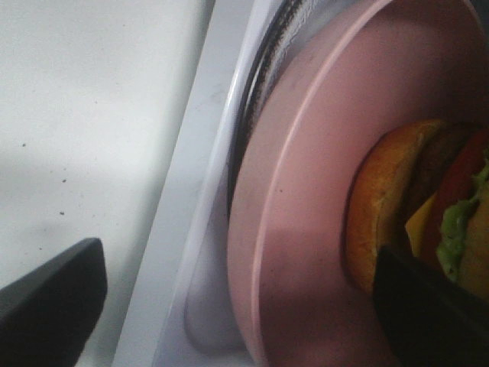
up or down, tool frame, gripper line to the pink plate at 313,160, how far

1 cm up

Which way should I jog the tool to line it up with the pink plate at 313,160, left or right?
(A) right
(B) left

A

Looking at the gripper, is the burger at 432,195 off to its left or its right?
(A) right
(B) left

A

